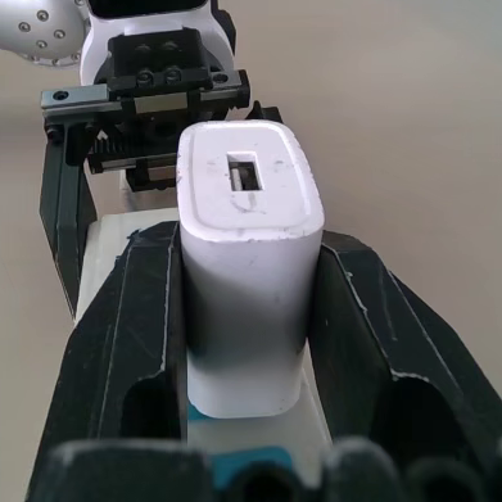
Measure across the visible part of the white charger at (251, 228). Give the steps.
Real size ≈ 5.8 cm
Endpoints: (246, 121), (262, 415)
Apparent size = √((262 - 246)² + (415 - 121)²) = 294 px
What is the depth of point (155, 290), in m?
0.070
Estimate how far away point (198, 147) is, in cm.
9.5
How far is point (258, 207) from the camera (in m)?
0.081
